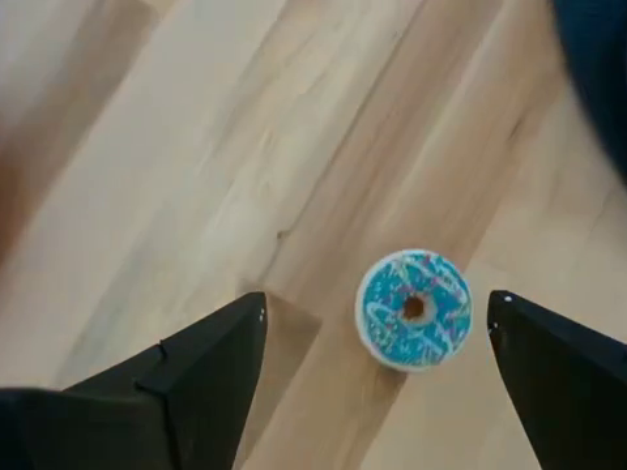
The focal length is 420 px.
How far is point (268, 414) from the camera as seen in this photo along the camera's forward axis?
18.3 cm

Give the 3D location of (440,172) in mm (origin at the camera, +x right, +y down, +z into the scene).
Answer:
(59, -29, 191)

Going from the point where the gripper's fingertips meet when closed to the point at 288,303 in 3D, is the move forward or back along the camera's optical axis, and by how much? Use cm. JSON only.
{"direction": "forward", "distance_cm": 7.9}

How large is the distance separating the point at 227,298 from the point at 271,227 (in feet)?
0.118

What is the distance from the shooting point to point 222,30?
19.6 centimetres

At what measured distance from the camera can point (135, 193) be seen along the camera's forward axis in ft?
0.624

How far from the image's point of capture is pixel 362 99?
0.194 m

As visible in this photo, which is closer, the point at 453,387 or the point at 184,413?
the point at 184,413

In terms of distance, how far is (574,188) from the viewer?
0.191 meters

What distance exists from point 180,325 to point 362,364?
0.081 metres

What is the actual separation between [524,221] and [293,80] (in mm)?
125

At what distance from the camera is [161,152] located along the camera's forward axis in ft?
0.629

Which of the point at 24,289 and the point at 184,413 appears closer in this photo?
the point at 184,413

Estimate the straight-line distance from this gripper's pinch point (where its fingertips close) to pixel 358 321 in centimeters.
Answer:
6.5

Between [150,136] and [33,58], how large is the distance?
62mm

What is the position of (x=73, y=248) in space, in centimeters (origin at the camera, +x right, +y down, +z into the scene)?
(-10.3, 0.6, 18.8)

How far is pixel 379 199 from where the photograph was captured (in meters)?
0.190

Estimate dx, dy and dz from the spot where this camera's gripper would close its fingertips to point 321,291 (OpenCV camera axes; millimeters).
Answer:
(-14, 5, 79)

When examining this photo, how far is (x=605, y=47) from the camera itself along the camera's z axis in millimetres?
190

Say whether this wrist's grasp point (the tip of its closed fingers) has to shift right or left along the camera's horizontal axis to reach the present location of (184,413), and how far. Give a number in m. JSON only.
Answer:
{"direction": "left", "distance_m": 0.037}

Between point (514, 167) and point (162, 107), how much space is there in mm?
163

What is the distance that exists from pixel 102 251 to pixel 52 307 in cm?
3.1

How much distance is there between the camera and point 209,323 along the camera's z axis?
86 mm

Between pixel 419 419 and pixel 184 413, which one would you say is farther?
pixel 419 419

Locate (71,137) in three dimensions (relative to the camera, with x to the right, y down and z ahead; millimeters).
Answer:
(-106, -43, 192)
